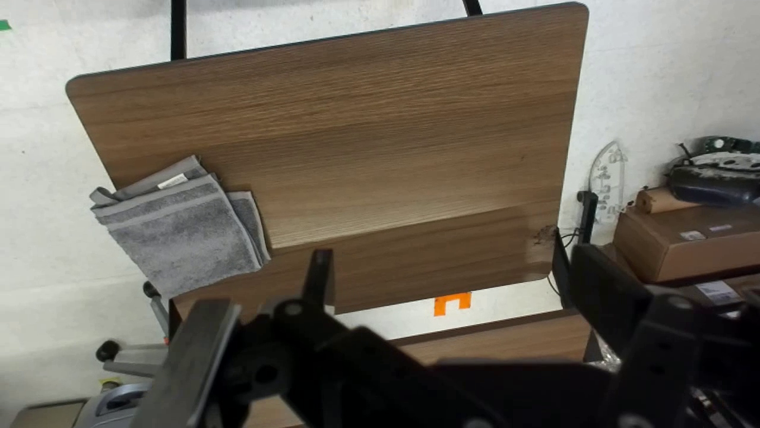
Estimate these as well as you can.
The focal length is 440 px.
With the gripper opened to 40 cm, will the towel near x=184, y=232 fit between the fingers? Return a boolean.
true
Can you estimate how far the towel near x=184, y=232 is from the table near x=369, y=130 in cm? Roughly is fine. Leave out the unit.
28
